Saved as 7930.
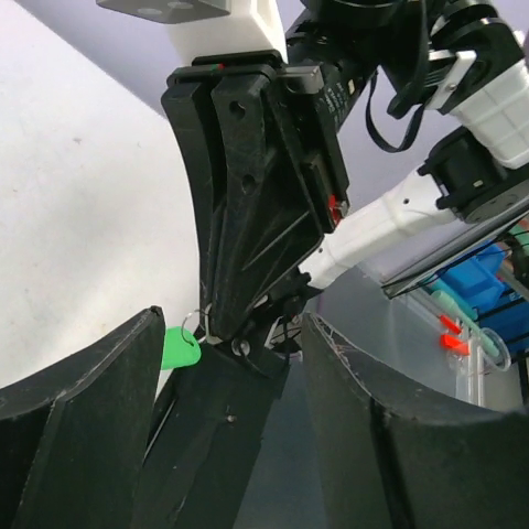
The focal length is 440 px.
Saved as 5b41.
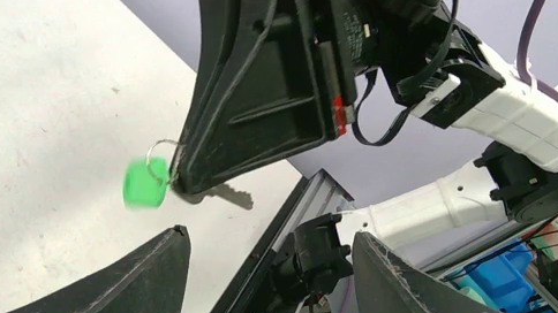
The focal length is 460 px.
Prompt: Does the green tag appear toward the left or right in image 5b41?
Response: left

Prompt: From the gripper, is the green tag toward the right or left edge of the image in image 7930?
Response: left

